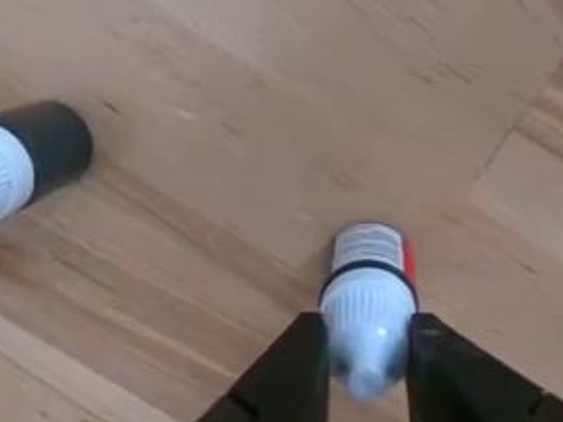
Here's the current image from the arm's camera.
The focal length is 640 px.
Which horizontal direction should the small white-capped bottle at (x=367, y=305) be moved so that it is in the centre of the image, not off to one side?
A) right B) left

B

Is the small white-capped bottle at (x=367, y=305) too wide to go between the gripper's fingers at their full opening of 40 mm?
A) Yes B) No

B

